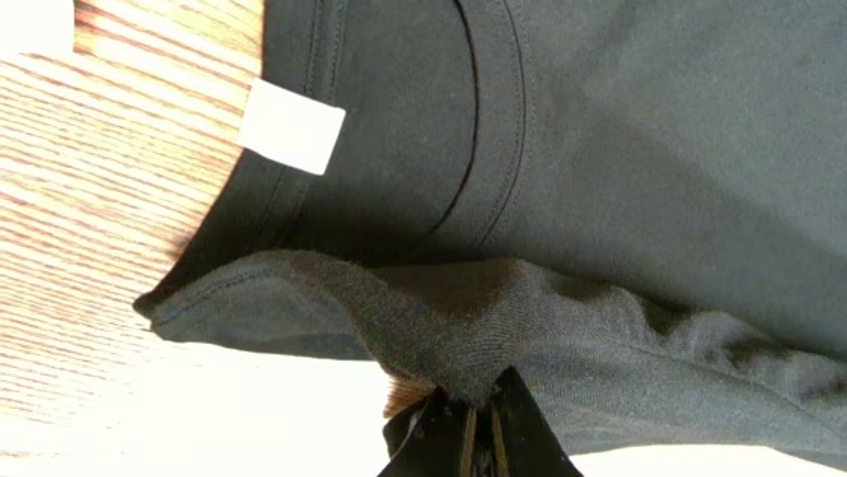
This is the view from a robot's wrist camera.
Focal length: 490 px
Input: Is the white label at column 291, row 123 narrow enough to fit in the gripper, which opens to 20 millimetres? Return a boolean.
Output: False
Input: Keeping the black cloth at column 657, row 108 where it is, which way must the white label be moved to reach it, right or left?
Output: Right
